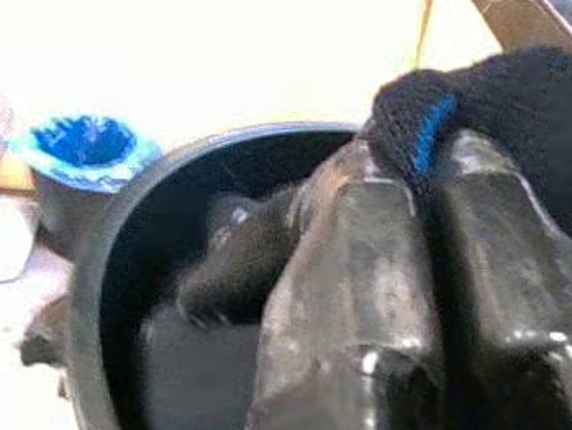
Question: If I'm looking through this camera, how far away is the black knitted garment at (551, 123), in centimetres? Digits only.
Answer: 9.5

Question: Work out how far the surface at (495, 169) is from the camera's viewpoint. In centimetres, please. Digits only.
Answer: 7.6

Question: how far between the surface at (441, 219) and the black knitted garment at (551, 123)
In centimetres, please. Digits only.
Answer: 3.6

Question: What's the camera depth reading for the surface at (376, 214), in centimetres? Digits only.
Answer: 6.7

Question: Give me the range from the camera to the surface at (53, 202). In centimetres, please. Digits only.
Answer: 103.1

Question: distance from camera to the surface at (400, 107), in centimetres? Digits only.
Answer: 8.9

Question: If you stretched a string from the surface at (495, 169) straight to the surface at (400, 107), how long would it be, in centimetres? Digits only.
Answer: 1.8

